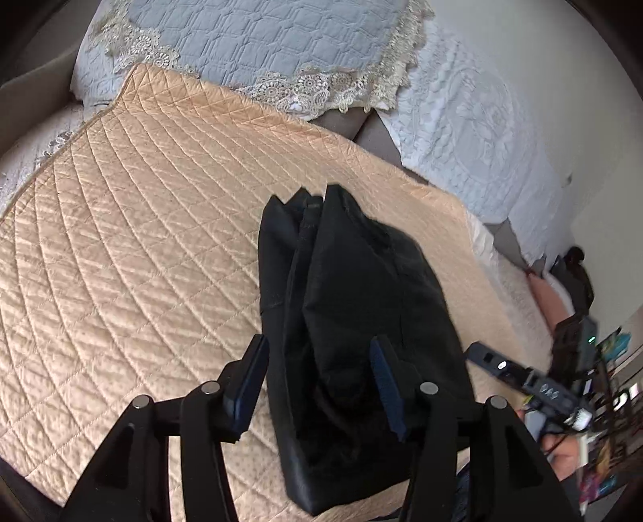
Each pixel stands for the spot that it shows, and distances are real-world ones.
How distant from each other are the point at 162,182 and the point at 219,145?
12.7cm

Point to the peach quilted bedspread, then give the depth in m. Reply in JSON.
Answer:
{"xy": [140, 241], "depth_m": 0.166}

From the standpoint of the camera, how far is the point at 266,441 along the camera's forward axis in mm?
129

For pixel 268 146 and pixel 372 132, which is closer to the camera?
pixel 268 146

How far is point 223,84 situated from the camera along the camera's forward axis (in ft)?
1.089

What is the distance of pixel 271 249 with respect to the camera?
0.200 metres

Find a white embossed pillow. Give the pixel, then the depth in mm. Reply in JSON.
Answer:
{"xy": [461, 120], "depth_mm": 487}

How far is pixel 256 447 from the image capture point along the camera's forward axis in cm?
12.4

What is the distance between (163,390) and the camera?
11.5 centimetres

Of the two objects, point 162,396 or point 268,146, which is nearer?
point 162,396

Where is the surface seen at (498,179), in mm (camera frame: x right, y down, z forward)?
(614, -325, 624)

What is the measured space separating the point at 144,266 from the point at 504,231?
1155mm

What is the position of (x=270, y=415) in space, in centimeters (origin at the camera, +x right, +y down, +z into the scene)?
(-3.0, 8.9, 13.7)

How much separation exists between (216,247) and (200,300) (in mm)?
57

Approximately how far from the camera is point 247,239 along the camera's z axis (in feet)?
0.748

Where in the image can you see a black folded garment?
(362,290)

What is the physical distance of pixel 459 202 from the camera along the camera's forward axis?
0.595m

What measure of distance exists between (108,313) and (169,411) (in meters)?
0.109

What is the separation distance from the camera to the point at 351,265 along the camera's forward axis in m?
0.163

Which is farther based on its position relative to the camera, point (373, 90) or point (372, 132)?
point (372, 132)
